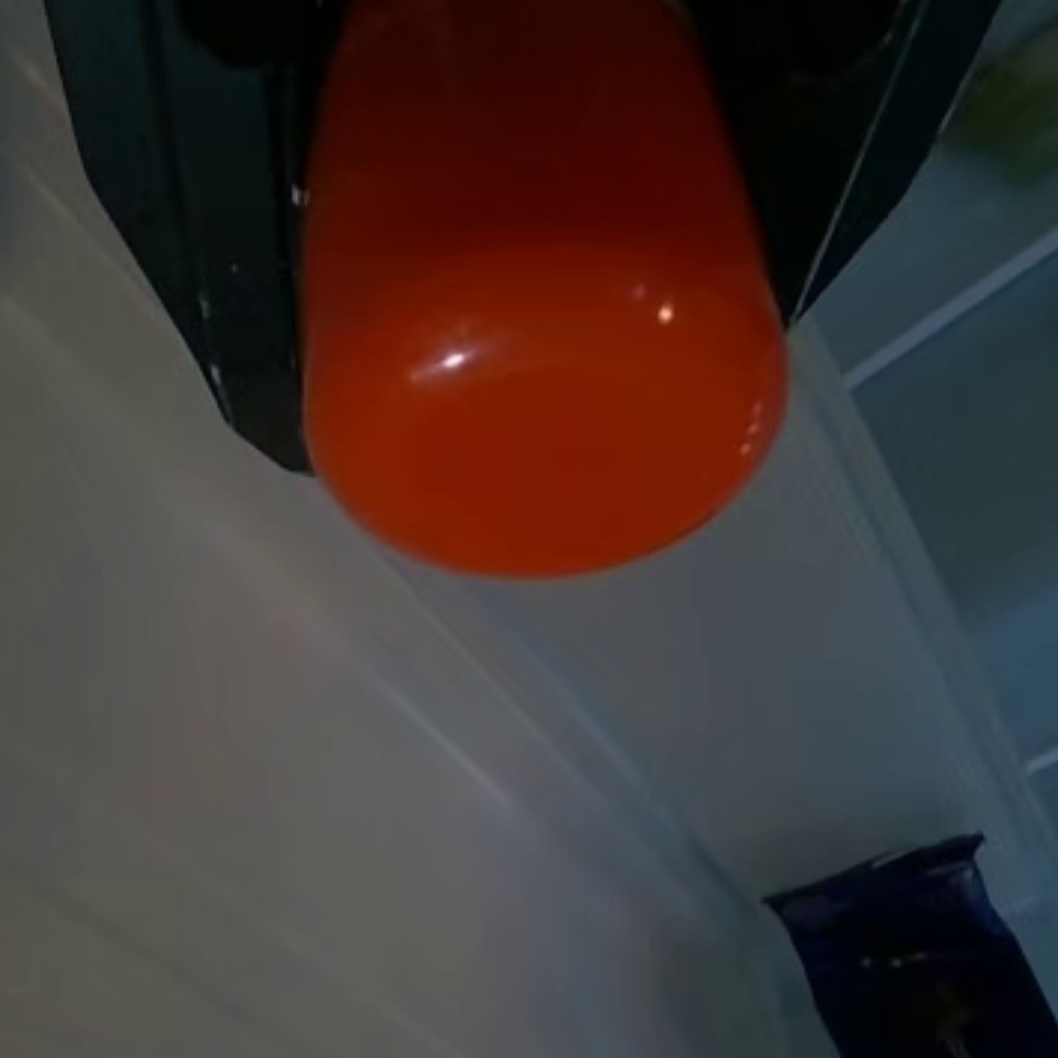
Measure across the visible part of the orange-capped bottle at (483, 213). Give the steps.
Actual size ≈ 2.6 cm
Opposite edges: (302, 213), (752, 213)
Apparent size = 752 − 302 = 450 px
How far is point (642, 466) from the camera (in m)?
0.069
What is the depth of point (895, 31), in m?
0.068
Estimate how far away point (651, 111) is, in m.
0.065
